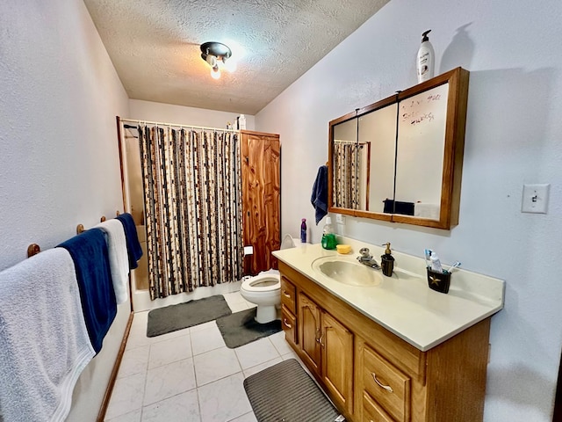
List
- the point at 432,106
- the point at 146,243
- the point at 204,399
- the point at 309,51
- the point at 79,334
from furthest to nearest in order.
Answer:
the point at 146,243 > the point at 309,51 > the point at 204,399 > the point at 432,106 > the point at 79,334

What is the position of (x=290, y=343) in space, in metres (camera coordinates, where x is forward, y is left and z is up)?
(1.75, -0.07, -1.03)

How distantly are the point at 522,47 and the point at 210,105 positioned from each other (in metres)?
2.84

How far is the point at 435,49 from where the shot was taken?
1.14 m

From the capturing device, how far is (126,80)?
2215 mm

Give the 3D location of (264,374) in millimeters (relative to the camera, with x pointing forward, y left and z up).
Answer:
(1554, 113, -1135)

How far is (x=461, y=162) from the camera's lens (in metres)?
1.07

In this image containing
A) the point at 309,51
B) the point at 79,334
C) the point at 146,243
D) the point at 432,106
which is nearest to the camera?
the point at 79,334

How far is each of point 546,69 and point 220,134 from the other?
2.39m

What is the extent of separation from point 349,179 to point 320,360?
1210 millimetres

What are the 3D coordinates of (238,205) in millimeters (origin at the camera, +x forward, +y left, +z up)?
(2668, 507, 68)

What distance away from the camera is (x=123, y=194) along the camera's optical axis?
2.17 meters

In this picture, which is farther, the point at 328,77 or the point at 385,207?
the point at 328,77

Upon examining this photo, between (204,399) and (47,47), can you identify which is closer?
(47,47)

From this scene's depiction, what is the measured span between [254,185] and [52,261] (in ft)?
6.83

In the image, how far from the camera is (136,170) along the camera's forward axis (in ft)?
8.07

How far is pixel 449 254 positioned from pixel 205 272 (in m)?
2.32

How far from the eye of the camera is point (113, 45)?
1.66 metres

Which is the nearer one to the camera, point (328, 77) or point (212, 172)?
point (328, 77)

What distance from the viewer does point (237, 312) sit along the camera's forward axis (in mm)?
2328

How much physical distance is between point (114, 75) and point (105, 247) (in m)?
1.73

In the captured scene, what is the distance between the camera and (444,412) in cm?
85

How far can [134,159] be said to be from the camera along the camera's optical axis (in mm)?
2418
